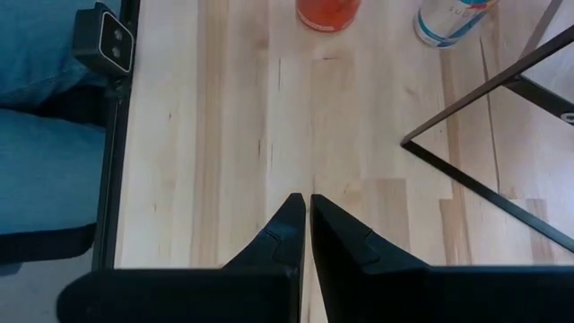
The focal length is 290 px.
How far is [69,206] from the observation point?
0.336 meters

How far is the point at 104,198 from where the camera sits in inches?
10.93

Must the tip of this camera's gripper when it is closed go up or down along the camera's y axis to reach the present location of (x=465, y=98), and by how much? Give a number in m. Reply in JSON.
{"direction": "up", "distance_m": 0.057}

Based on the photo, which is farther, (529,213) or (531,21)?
(531,21)

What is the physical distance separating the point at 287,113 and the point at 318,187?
3.15 inches

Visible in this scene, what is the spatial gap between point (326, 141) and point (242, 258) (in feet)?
0.767

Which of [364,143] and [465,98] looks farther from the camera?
[364,143]

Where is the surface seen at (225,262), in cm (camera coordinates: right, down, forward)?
(-5.5, 9.6, 27.1)

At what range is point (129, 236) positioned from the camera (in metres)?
0.274

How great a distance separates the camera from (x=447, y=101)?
293mm

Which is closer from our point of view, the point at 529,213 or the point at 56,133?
the point at 529,213

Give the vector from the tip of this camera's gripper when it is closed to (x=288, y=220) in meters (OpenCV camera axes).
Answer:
(-0.010, -0.001, -0.028)

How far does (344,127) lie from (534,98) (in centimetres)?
15.7

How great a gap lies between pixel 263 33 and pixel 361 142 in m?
0.153

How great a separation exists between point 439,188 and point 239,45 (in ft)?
0.809

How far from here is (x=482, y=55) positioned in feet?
0.987

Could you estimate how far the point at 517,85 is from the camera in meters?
0.147

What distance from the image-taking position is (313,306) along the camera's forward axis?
0.264m

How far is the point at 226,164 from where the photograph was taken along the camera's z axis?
28.4 centimetres

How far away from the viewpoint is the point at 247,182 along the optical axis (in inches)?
11.08

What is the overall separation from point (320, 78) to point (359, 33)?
0.215 feet

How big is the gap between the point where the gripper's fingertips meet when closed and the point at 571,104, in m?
0.140

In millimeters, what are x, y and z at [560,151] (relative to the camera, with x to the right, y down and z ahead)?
(270, -7, 283)

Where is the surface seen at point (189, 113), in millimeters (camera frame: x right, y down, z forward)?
(-96, -46, 294)

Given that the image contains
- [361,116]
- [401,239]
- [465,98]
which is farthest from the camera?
[361,116]

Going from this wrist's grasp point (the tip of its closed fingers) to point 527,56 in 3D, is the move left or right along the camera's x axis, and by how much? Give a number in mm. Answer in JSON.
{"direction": "right", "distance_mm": 106}

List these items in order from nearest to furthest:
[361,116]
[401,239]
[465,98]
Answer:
[465,98], [401,239], [361,116]
